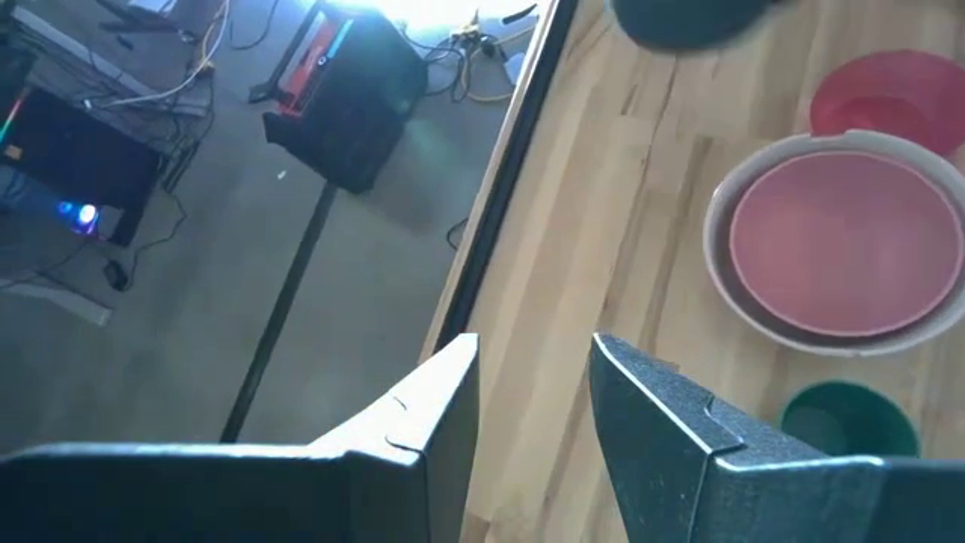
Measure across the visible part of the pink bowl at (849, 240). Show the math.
Real span ≈ 14.9 cm
Opposite edges: (847, 151), (847, 337)
Apparent span = 337 - 151 = 186 px
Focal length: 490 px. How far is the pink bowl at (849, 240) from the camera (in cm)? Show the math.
Distance from the camera = focal length × real span / apparent span = 490 × 14.9 / 186 = 39.3 cm
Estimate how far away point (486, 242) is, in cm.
57.3
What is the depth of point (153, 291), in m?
2.002
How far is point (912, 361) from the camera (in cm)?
39.9
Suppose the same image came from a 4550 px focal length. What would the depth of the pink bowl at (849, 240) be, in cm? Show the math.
Distance from the camera = focal length × real span / apparent span = 4550 × 14.9 / 186 = 364.5 cm
